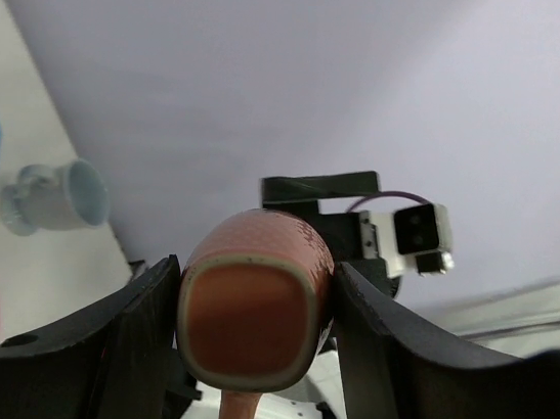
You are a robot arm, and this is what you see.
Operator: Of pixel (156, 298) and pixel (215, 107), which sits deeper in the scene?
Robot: pixel (215, 107)
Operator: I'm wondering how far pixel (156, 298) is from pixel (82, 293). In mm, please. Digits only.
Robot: 536
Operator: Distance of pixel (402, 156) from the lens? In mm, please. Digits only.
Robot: 702
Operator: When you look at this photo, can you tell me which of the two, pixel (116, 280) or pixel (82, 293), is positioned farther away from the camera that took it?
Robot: pixel (116, 280)
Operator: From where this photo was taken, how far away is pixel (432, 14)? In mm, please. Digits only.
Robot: 596
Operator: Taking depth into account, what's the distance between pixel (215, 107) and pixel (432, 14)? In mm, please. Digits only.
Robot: 354
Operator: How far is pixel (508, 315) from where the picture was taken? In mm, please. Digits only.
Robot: 866
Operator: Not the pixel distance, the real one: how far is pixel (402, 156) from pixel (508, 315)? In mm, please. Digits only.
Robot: 460
